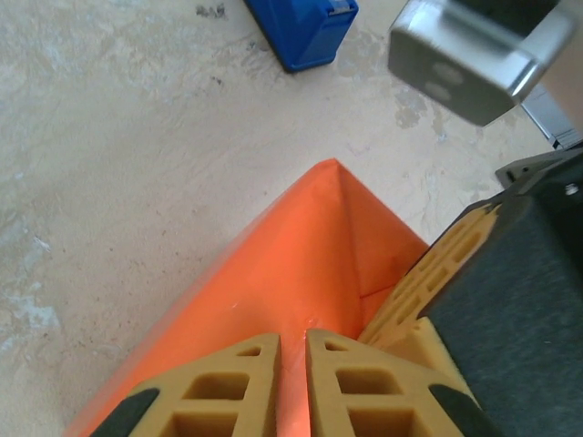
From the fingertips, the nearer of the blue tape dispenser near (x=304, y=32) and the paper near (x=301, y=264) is the paper.
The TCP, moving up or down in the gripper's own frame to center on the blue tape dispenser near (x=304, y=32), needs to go 8.1 cm up.
